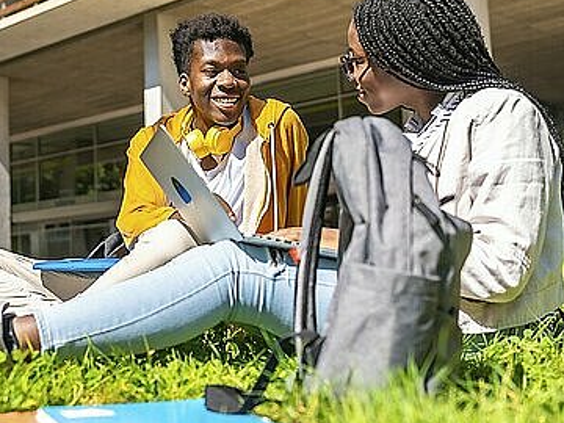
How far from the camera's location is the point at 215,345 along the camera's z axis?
10.7 ft

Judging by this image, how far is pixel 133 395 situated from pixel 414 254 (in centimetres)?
97

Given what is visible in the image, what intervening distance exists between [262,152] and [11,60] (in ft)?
48.0

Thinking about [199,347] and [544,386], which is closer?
[544,386]

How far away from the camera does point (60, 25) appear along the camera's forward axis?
15.0 metres

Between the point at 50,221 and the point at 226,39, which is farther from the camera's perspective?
the point at 50,221

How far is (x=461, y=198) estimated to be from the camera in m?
2.34

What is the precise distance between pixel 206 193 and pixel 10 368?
75cm

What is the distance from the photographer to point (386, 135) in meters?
1.99

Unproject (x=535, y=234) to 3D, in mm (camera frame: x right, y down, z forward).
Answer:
(598, 53, 2239)

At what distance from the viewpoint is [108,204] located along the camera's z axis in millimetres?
22154

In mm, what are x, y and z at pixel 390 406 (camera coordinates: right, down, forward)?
(191, 342, 1655)

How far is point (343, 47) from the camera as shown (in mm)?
16050

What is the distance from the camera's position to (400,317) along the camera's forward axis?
6.00ft

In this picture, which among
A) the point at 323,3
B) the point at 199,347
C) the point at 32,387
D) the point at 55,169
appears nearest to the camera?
the point at 32,387

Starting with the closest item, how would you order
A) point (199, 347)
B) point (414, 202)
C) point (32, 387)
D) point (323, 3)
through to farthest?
point (414, 202), point (32, 387), point (199, 347), point (323, 3)

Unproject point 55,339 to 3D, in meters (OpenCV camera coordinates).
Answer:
(-0.59, 0.33, 2.40)

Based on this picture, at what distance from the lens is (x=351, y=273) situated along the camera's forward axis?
1.88 m

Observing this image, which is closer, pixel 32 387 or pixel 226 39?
pixel 32 387

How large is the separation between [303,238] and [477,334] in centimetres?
67

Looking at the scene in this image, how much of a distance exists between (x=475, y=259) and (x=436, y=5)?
716mm

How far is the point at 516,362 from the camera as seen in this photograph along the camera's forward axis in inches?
104

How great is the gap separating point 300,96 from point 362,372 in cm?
1604
